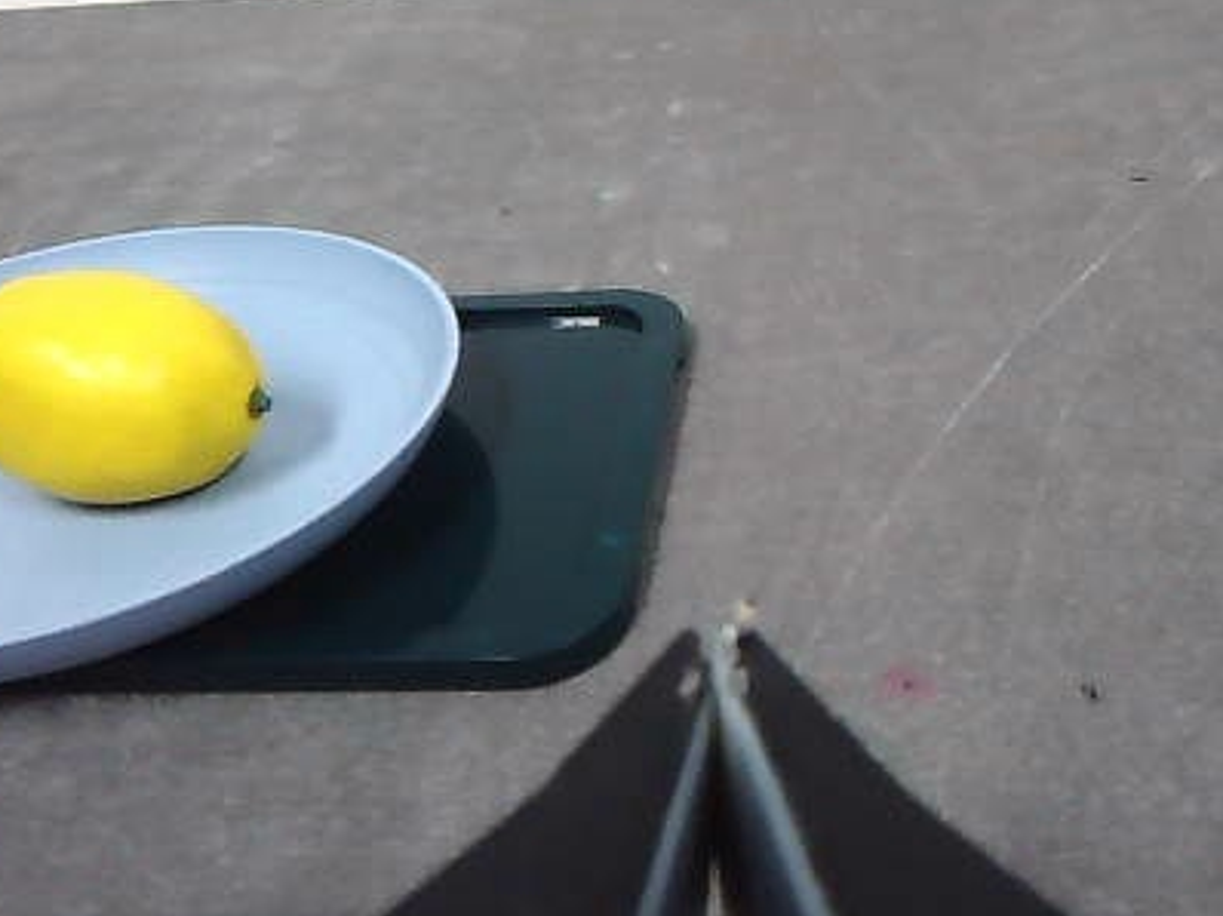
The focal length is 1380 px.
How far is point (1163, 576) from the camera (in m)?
0.312
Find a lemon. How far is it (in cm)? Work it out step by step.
Position in the image: (109, 385)
Edges: (109, 272), (109, 502)
Size in pixels = 502 - 272 = 230 px
True size: about 5.6 cm
Depth = focal length * true size / size in pixels = 1380 * 5.6 / 230 = 33.6 cm
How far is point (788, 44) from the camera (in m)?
0.617
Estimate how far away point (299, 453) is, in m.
0.367
